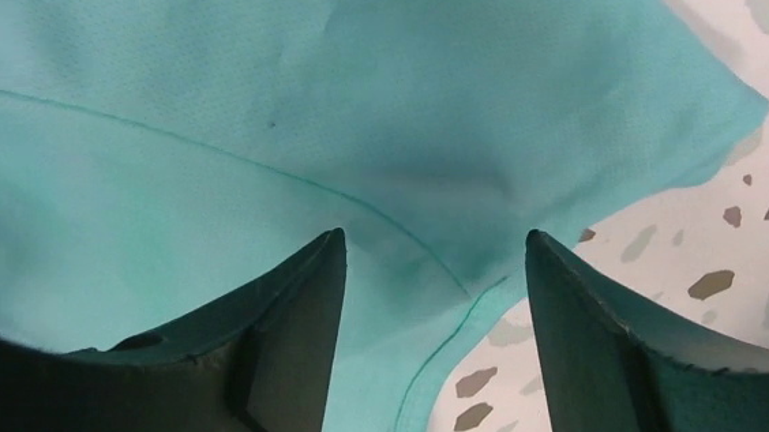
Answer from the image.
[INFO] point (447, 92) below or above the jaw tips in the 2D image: above
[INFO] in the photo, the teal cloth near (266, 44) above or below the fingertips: above
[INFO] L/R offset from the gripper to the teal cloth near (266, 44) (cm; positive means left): 4
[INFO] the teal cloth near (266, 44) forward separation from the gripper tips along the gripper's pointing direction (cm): 3
